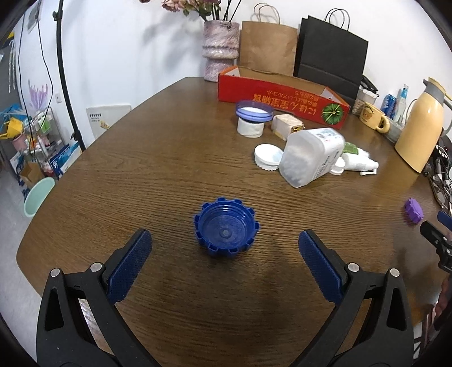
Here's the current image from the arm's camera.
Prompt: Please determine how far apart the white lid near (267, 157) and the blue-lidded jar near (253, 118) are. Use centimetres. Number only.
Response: 8.0

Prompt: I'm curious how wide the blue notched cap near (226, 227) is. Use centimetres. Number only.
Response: 5.2

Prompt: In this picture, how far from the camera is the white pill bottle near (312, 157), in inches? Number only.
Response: 6.6

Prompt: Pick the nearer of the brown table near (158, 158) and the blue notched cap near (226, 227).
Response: blue notched cap

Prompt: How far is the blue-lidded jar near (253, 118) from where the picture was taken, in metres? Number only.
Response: 0.260

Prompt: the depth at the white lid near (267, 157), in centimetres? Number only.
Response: 21.7

